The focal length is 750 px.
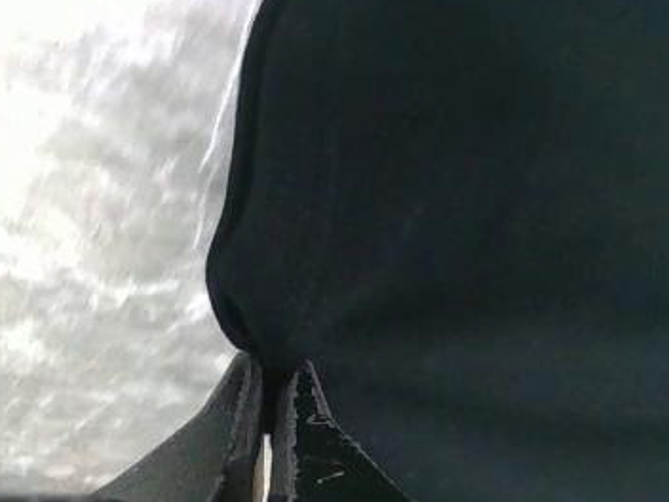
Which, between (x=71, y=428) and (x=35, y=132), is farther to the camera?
(x=71, y=428)

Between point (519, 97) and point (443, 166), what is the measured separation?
24 millimetres

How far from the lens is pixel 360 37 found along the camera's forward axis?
17.0cm

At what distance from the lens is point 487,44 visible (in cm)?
17.3

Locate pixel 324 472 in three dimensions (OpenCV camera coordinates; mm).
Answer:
(-1, 26, 86)

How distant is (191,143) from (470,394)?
0.382ft

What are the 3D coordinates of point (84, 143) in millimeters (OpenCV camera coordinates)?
(-60, -26, 179)

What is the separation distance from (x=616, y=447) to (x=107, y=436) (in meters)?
0.175

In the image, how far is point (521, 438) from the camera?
24.6 cm

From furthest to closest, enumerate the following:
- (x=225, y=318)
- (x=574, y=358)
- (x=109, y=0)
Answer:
1. (x=574, y=358)
2. (x=225, y=318)
3. (x=109, y=0)

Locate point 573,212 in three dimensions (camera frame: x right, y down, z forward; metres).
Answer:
(0.064, -0.010, 0.203)

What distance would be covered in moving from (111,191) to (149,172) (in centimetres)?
1.1

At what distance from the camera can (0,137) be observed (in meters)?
0.175

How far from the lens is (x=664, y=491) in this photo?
27.4 centimetres

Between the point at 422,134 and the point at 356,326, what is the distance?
0.192ft

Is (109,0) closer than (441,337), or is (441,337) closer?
(109,0)

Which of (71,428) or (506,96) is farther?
(71,428)

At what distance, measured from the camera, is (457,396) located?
0.232 m

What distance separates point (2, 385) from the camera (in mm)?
226

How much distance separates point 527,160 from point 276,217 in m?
0.066

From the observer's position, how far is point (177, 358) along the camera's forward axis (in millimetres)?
226

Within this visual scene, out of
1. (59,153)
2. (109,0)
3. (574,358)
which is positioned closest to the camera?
(109,0)

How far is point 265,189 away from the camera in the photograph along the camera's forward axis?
18.9cm
